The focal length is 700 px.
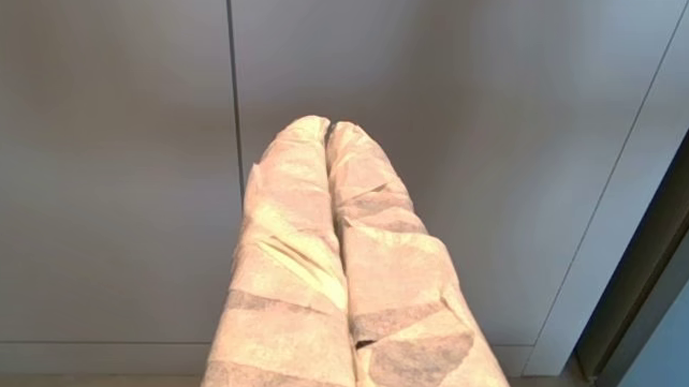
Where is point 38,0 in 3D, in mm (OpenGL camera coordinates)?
(-309, 196, -677)

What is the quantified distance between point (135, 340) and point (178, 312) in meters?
0.122

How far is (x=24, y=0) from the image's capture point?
2.217 feet

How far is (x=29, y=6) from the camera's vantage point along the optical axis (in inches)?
26.87

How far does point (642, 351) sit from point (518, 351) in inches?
8.01

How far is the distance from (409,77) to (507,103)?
12.1cm

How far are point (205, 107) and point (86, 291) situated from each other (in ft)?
1.388

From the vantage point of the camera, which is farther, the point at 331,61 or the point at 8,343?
the point at 8,343

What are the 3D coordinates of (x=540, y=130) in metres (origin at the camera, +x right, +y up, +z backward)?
(0.226, 0.076, -0.858)

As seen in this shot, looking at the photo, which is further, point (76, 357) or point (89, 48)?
point (76, 357)

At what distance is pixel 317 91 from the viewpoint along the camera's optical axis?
31.18 inches

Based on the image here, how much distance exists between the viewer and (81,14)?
2.279ft

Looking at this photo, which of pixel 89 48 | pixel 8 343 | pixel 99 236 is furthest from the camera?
pixel 8 343

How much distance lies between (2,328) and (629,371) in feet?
3.243

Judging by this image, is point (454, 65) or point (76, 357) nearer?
point (454, 65)

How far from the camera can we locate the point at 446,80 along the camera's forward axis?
2.599 ft

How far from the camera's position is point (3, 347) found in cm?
115.7

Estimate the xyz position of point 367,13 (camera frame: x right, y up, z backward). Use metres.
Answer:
(0.021, 0.184, -0.720)

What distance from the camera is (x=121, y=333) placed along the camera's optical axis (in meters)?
1.140

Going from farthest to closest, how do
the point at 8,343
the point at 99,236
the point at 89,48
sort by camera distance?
the point at 8,343 > the point at 99,236 > the point at 89,48

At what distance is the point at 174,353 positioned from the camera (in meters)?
1.190

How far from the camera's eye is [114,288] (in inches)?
41.16

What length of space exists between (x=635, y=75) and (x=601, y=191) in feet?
0.608
